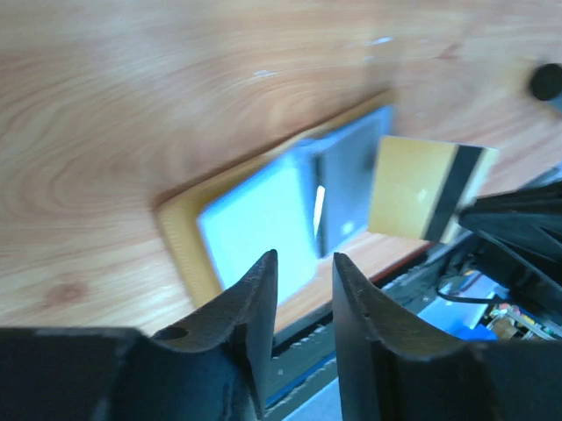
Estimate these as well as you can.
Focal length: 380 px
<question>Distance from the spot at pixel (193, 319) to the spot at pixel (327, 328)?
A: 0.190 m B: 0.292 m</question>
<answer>B</answer>
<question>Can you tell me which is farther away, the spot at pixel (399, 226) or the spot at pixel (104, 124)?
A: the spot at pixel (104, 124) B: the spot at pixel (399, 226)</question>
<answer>B</answer>
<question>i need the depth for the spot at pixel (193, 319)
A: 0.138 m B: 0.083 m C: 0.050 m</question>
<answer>B</answer>
